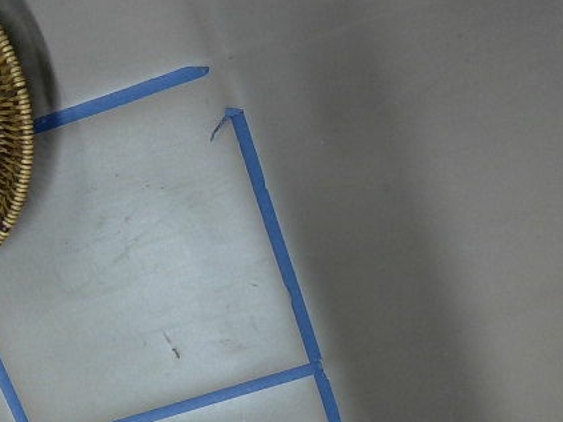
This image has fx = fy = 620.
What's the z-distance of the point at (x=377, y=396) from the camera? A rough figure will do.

Roughly 48 cm.

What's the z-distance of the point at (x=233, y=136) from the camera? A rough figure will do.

Roughly 44 cm.

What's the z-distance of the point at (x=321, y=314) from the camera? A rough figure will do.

Roughly 46 cm.

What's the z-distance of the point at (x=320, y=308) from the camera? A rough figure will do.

Roughly 46 cm.

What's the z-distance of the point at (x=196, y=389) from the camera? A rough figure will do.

Roughly 47 cm.

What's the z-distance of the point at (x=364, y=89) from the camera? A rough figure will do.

Roughly 43 cm.

